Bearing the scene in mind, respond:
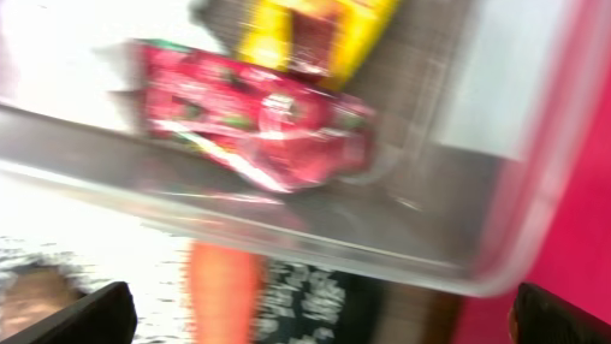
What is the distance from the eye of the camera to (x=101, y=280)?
211mm

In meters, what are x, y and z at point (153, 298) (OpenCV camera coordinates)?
(-0.082, 0.069, 0.216)

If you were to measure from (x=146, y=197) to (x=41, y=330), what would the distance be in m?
0.063

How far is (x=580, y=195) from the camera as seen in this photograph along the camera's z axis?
24.6 cm

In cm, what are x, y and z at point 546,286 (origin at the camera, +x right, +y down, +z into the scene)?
(16.1, 7.7, 25.1)

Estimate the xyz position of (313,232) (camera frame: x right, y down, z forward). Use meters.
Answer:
(0.003, 0.025, 0.160)

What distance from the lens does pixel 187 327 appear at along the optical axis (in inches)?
8.71

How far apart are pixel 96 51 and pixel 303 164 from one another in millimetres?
97

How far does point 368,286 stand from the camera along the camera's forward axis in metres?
0.233

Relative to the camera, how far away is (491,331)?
0.249 m

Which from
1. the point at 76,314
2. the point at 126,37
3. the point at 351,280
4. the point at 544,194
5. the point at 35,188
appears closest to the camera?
the point at 76,314

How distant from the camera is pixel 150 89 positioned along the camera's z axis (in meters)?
0.177

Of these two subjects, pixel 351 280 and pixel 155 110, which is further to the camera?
pixel 351 280

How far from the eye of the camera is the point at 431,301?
0.243 meters

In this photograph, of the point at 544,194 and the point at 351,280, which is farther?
the point at 351,280

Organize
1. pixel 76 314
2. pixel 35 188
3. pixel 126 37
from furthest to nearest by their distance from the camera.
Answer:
pixel 35 188, pixel 126 37, pixel 76 314

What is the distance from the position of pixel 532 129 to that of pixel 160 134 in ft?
0.527

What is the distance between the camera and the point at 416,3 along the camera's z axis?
0.217m

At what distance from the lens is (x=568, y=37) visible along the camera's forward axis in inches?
5.46

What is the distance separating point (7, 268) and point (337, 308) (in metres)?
0.175

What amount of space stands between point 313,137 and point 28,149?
126 mm

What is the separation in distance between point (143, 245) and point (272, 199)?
8.3 centimetres

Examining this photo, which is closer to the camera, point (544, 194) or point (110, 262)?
point (544, 194)
